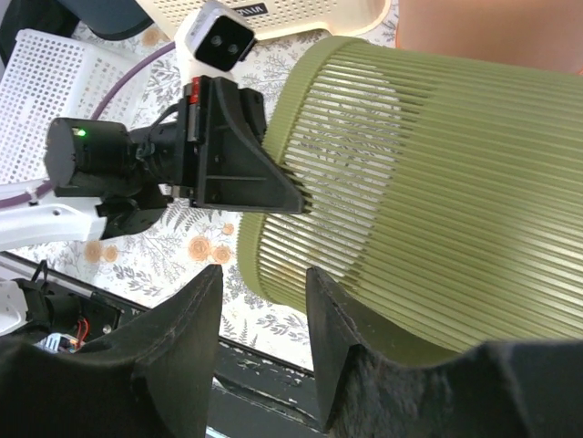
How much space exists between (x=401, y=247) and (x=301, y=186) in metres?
0.08

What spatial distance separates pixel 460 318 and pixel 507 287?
0.096 ft

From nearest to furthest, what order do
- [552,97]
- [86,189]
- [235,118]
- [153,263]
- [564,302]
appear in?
[564,302], [552,97], [235,118], [86,189], [153,263]

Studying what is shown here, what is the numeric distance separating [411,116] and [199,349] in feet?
0.68

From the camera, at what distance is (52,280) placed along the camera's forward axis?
69.0 cm

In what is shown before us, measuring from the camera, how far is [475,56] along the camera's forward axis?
403 millimetres

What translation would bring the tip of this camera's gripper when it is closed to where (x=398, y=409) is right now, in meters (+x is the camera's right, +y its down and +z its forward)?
(0.026, 0.006, -0.094)

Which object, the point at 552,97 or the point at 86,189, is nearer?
the point at 552,97

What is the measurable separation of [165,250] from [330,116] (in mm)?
441

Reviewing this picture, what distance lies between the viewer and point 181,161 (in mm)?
299

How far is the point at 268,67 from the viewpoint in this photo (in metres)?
0.62

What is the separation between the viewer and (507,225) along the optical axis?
22.1 centimetres

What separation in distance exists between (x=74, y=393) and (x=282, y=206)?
9.21 inches

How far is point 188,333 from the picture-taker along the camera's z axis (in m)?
0.08

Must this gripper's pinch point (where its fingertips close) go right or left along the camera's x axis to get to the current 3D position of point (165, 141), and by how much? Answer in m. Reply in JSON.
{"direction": "left", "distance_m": 0.095}

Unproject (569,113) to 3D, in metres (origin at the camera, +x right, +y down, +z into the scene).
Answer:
(0.152, -0.058, 0.226)

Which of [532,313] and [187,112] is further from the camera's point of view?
[187,112]

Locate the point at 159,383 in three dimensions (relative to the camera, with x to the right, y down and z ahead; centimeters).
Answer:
(-2.1, 2.7, 6.2)

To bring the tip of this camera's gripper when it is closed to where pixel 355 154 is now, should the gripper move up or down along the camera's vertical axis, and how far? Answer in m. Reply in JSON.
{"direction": "up", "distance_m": 0.062}

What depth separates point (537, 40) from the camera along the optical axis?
0.37m

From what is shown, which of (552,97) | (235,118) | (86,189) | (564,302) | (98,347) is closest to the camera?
(98,347)

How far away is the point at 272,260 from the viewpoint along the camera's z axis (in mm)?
285

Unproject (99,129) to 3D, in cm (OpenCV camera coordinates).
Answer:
(-15.9, -7.5, 31.6)

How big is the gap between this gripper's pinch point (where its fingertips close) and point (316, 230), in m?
0.12

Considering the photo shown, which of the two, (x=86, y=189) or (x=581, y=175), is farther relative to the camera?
(x=86, y=189)

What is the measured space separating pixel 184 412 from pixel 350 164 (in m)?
0.20

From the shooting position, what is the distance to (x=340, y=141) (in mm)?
266
